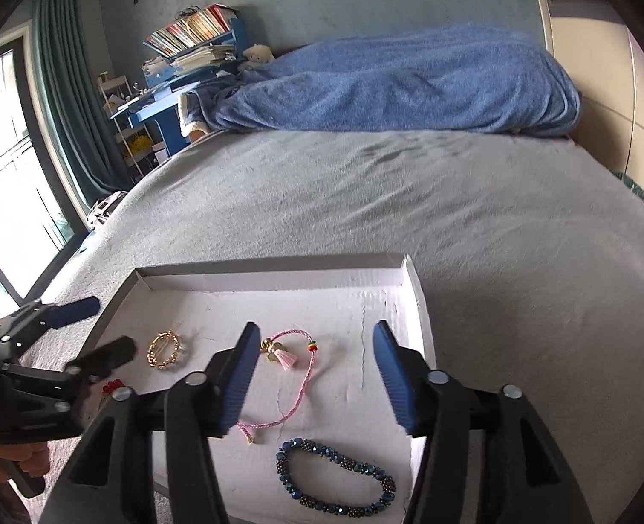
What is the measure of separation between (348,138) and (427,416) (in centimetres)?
64.2

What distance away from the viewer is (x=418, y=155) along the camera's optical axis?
443mm

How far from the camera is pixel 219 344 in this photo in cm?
19.8

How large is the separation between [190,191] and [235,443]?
497 mm

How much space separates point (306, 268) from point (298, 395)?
0.099 meters

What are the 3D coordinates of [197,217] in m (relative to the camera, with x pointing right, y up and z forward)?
(-0.204, 0.073, 0.393)

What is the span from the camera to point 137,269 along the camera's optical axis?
9.66 inches

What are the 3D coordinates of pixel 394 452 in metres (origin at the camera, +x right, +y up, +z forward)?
(0.043, -0.110, 0.119)

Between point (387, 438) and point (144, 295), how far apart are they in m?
0.285

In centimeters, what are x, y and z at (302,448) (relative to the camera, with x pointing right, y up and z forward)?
(-1.1, -11.1, 12.7)

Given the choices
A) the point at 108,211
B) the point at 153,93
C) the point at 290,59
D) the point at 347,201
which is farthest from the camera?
the point at 108,211

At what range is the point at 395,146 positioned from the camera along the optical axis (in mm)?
497

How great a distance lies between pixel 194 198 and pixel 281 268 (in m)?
0.350

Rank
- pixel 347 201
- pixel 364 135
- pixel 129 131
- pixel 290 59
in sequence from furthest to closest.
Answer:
1. pixel 129 131
2. pixel 290 59
3. pixel 364 135
4. pixel 347 201

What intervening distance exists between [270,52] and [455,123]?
119.1cm

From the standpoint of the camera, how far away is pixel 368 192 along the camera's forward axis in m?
0.353

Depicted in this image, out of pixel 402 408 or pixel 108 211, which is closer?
pixel 402 408

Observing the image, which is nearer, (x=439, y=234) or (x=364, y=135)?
(x=439, y=234)

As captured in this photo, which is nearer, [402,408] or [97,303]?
[402,408]

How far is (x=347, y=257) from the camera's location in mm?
202

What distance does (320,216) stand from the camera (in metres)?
0.328

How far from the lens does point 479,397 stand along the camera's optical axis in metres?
0.068

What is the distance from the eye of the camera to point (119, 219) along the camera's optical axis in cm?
45.0
